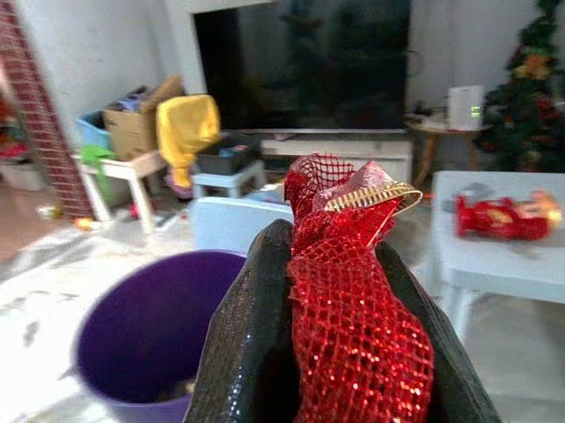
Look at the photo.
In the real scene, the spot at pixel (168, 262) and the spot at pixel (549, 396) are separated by 97.4 centimetres, point to point.
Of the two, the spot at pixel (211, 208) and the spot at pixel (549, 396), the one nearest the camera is the spot at pixel (211, 208).
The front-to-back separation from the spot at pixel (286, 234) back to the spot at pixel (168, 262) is 51.0 centimetres.
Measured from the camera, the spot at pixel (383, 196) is 7.2 centimetres away.
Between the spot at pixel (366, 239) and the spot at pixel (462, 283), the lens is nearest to the spot at pixel (366, 239).
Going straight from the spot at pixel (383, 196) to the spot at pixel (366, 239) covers 1.1 centimetres.
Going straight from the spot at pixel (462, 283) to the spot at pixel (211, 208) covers 50.6 centimetres.
